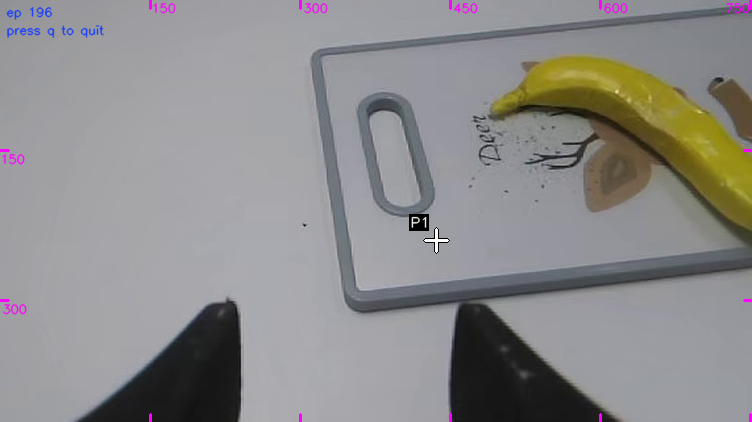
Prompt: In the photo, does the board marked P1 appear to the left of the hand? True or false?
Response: False.

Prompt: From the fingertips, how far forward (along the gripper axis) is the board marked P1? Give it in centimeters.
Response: 23.8 cm.

